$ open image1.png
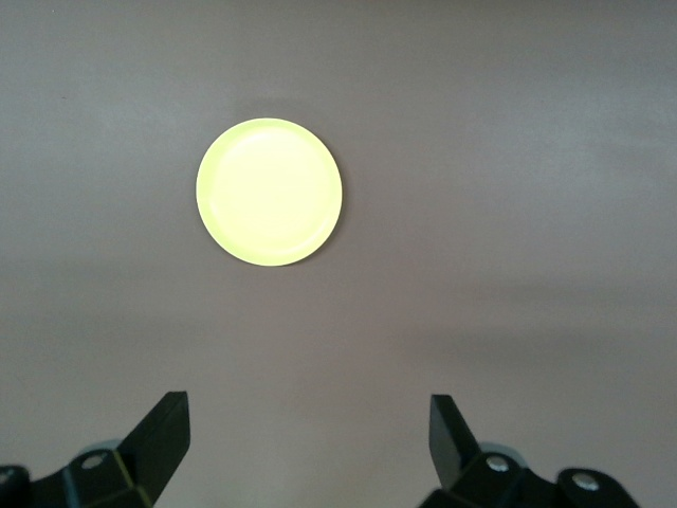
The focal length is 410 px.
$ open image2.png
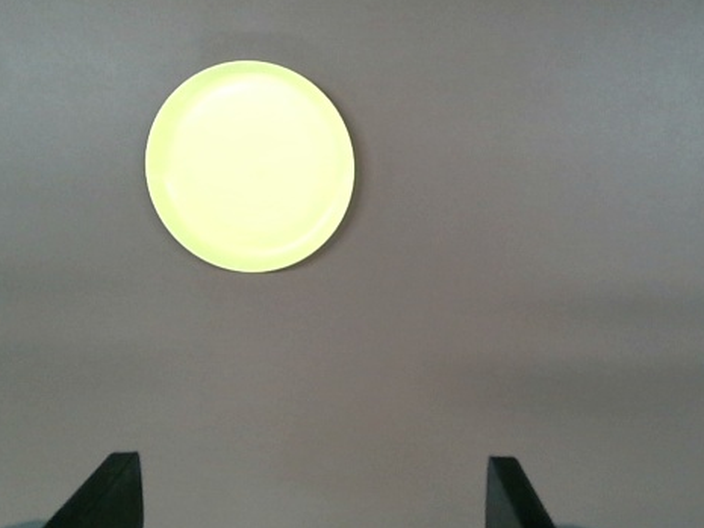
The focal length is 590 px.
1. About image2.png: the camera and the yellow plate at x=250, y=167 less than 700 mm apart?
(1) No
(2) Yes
2
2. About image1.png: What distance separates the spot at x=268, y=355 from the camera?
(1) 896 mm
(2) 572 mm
2
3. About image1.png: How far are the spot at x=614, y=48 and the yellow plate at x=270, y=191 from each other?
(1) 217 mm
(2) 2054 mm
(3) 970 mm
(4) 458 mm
4
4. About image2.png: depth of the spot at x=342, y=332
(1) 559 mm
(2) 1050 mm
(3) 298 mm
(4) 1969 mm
1
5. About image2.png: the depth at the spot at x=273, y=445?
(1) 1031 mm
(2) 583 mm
2
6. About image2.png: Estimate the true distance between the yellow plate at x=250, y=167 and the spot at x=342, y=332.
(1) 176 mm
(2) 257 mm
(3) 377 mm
1
